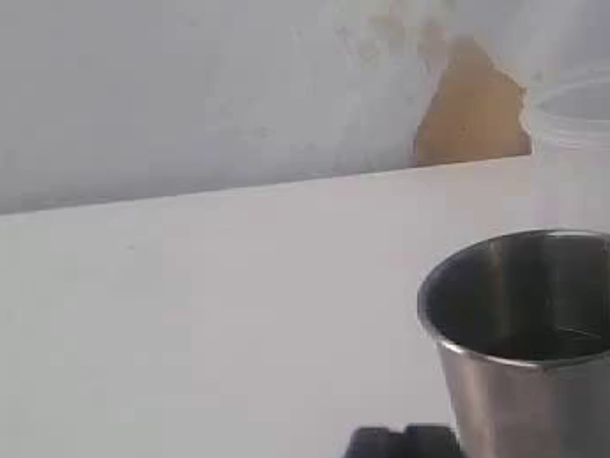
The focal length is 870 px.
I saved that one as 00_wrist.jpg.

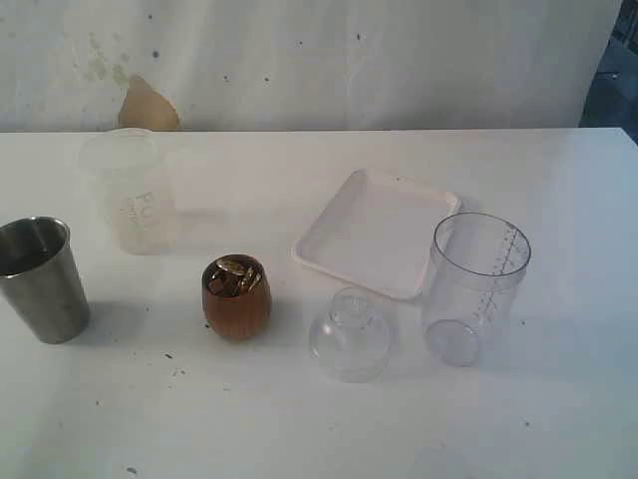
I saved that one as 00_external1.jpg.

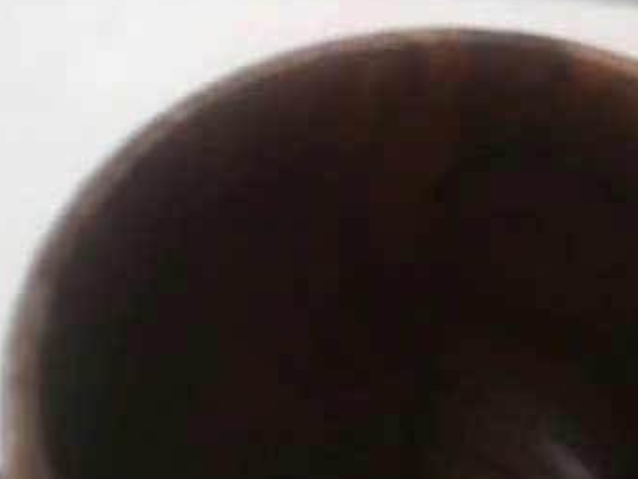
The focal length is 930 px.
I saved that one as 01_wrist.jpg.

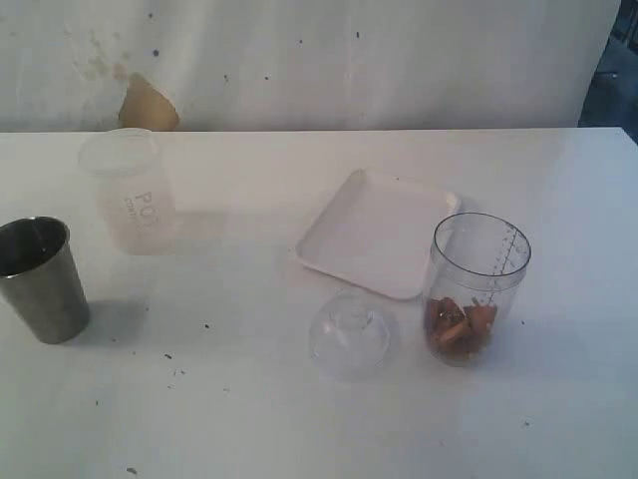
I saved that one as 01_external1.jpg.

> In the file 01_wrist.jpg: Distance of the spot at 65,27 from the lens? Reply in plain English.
I'd estimate 48.8 centimeters.
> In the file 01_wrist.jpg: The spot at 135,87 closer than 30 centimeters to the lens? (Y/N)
N
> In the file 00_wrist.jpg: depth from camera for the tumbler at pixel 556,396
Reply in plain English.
About 26.2 centimeters.
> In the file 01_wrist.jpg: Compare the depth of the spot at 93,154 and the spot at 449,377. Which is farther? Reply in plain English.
That's the spot at 93,154.
